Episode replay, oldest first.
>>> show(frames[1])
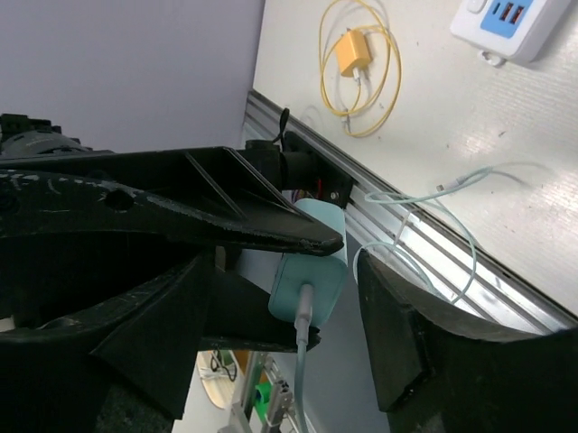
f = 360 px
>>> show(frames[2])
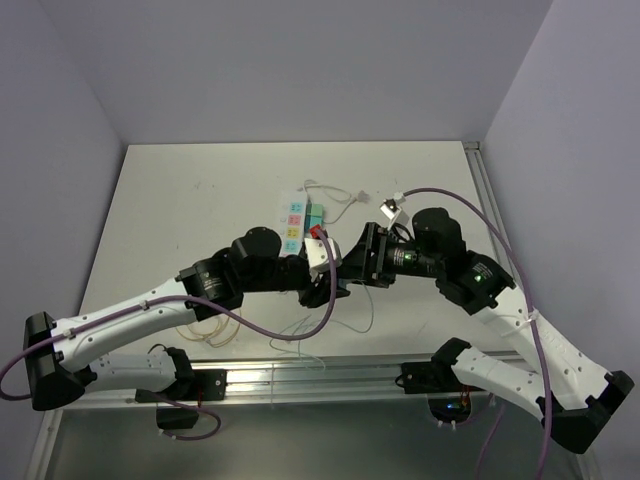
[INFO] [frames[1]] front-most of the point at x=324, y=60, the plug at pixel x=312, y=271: the plug at pixel x=312, y=271
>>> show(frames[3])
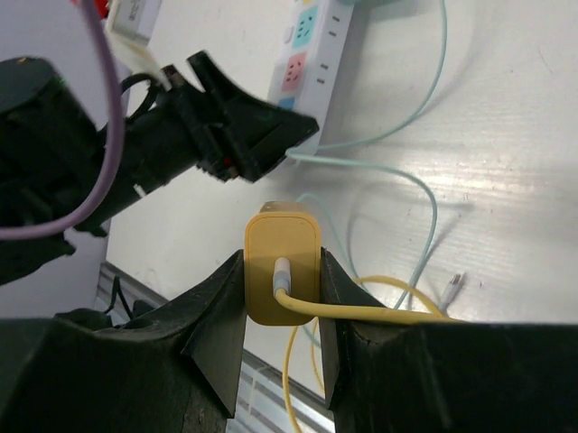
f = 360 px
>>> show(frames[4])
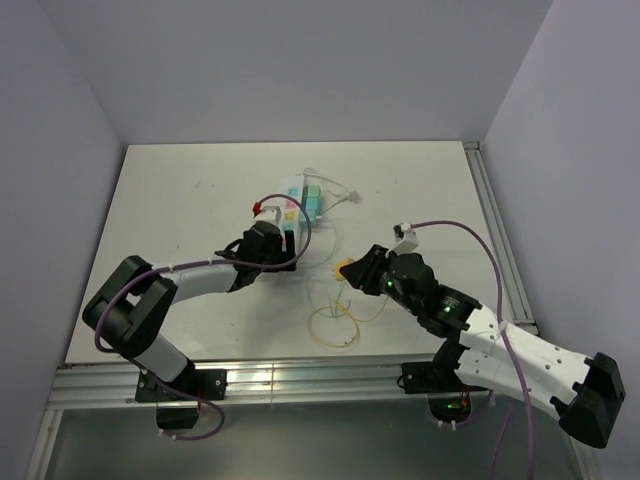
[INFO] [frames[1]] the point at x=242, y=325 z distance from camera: 0.156m
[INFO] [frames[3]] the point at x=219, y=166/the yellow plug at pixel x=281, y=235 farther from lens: the point at x=219, y=166
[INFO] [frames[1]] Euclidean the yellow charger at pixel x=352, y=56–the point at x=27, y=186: 0.433m
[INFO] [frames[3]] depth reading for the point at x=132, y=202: 0.277m
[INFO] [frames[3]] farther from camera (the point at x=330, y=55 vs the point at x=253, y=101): the point at x=330, y=55
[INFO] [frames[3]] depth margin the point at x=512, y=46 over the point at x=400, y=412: 0.214m
